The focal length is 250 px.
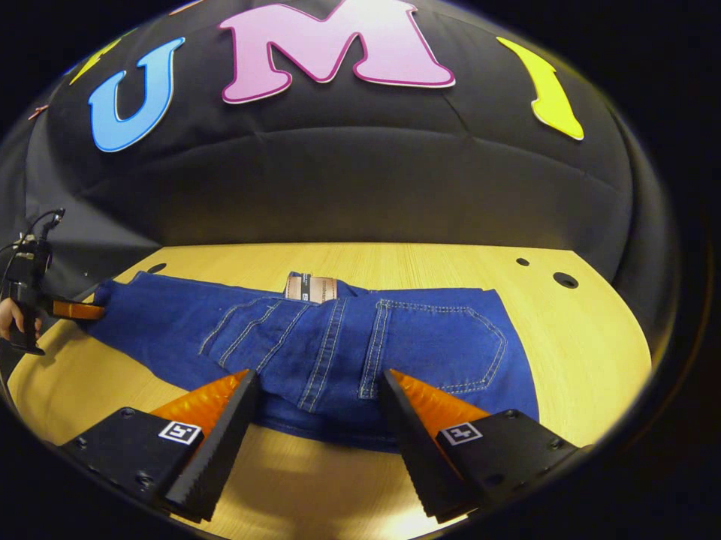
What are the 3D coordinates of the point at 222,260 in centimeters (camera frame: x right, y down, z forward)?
(-28.1, -2.2, 41.9)

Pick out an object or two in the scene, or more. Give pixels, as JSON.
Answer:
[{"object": "pale wooden table", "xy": [586, 330]}]

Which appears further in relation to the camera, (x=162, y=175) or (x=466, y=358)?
(x=162, y=175)

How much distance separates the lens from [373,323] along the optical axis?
0.22 metres

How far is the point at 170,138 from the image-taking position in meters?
0.28

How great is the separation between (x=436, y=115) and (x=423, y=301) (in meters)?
0.32

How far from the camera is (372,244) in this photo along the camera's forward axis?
1.532ft

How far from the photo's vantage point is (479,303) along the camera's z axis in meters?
0.25

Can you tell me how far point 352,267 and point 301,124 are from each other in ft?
0.94

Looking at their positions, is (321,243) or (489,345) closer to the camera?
(489,345)

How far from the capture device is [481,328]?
0.687ft

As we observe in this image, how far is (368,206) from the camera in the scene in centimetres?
41.1

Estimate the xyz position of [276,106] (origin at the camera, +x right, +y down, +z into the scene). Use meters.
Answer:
(-0.116, -0.303, 0.272)

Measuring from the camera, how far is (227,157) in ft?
1.09

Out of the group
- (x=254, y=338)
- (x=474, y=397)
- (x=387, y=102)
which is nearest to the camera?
(x=474, y=397)

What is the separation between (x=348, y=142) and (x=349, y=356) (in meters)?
0.34

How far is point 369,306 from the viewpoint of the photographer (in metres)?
0.24

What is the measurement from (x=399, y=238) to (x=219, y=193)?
383 millimetres
